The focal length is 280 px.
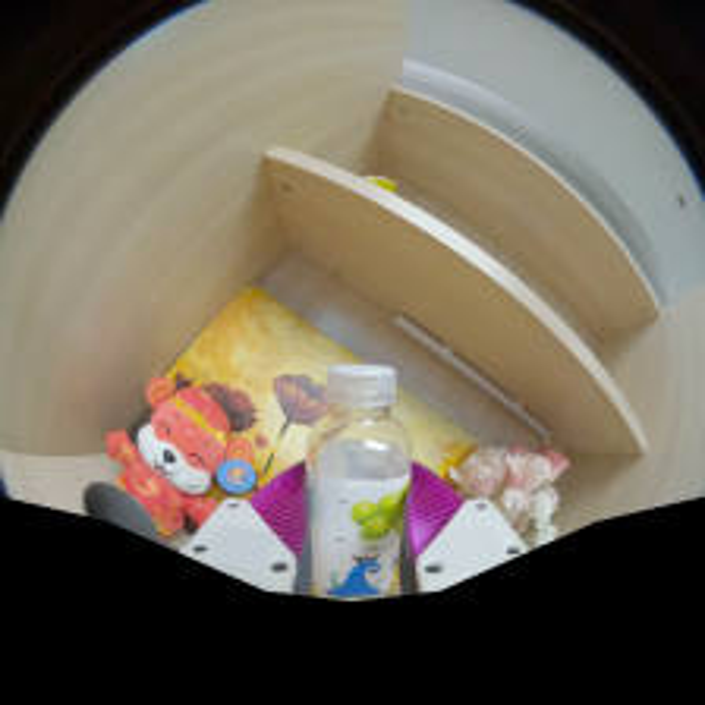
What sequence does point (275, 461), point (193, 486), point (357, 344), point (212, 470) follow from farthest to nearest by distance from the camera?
1. point (357, 344)
2. point (275, 461)
3. point (212, 470)
4. point (193, 486)

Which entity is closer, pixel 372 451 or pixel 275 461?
pixel 372 451

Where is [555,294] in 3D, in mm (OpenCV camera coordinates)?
(502, -142, 535)

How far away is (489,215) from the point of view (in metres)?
0.50

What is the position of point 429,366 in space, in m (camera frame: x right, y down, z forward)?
(0.136, 0.027, 0.479)

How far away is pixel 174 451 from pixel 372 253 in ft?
1.14

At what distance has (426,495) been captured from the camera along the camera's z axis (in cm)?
10.8

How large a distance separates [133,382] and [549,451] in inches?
23.95

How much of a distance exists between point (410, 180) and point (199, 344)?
0.58 meters

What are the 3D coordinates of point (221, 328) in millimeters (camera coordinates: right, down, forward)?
(-217, -37, 418)

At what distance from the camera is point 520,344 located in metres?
0.30

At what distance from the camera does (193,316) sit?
369 mm

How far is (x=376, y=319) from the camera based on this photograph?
0.49 metres

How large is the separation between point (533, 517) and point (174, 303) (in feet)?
1.85

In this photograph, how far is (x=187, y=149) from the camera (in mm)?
172

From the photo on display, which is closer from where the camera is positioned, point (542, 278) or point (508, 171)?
point (508, 171)

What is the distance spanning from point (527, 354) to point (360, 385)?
0.967 ft

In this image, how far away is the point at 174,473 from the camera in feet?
0.78

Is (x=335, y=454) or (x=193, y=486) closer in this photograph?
(x=335, y=454)

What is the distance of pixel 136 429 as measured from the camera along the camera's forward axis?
1.086ft

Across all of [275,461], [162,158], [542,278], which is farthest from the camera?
[542,278]

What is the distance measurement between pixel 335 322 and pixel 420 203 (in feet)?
1.18

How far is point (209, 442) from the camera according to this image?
280mm
